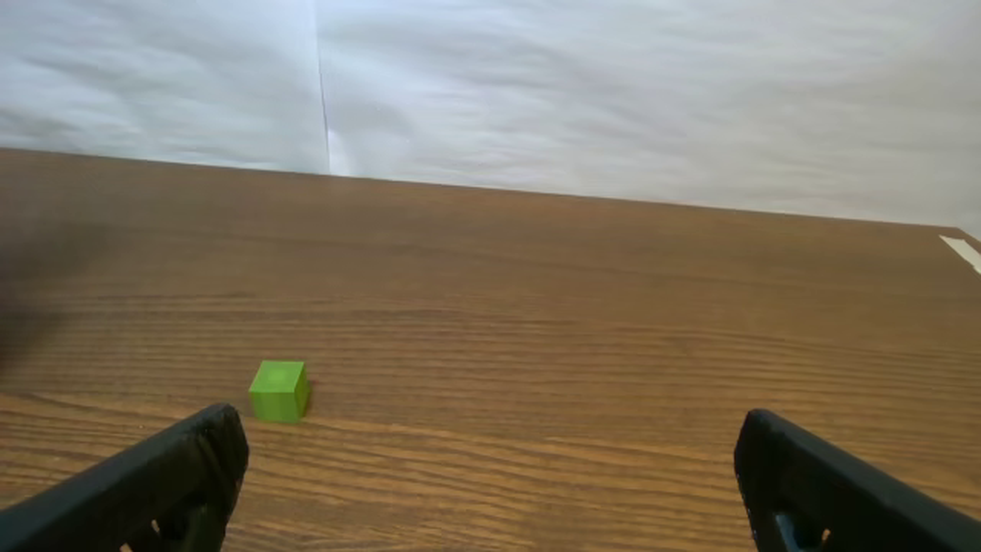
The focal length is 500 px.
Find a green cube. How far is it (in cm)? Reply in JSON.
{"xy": [279, 390], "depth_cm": 29.9}
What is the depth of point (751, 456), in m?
0.092
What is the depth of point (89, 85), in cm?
59.7
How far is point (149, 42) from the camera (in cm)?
56.6
